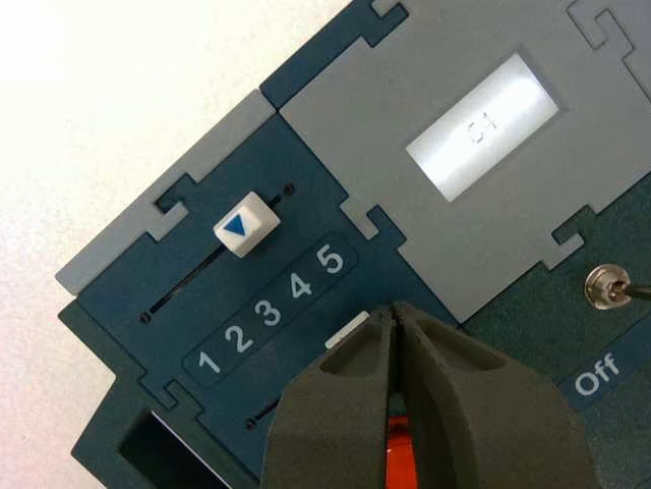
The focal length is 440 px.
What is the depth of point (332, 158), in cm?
15.3
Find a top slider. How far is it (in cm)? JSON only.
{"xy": [245, 225], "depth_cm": 14.1}
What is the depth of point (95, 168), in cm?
23.6
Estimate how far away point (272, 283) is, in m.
0.16
